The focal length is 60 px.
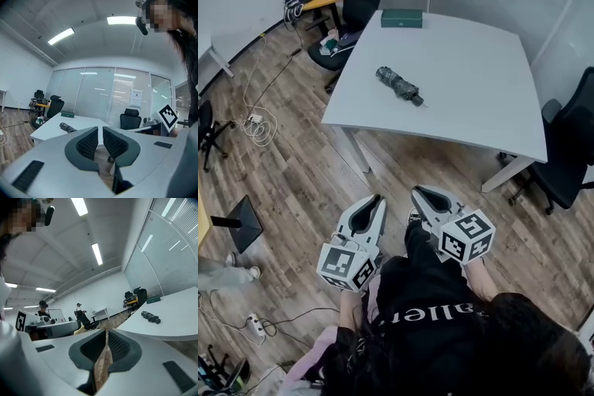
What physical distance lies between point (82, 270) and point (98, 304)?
2420mm

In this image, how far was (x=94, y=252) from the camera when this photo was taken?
70.35 inches

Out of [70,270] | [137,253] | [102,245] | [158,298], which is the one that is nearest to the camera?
[158,298]

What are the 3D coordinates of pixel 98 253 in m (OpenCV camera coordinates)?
(-0.068, -1.585, 1.876)

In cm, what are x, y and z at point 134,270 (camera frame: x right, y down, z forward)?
(143.0, -114.0, 202.7)

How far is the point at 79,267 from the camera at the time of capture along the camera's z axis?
331.4cm

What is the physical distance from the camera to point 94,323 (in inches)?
82.57

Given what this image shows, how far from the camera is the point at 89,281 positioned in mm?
3485

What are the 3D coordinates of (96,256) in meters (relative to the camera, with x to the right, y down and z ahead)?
(-0.137, -1.537, 1.981)

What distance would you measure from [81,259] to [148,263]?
118.84 inches

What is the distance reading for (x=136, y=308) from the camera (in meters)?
2.264

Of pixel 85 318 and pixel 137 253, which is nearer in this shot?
pixel 137 253

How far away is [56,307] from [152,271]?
19.963 feet

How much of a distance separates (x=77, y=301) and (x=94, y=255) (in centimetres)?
305.2

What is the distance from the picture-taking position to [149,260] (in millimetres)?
1071

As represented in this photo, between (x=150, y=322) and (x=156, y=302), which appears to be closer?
(x=150, y=322)

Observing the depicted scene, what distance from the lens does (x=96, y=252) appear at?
70.19 inches

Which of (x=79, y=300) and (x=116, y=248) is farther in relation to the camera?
(x=79, y=300)

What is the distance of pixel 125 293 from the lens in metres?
3.327

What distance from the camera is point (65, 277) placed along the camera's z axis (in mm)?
3721

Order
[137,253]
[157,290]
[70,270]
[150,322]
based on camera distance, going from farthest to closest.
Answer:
[70,270] → [137,253] → [157,290] → [150,322]

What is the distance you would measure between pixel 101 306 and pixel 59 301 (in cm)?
343.1

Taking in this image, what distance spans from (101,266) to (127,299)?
2682 millimetres
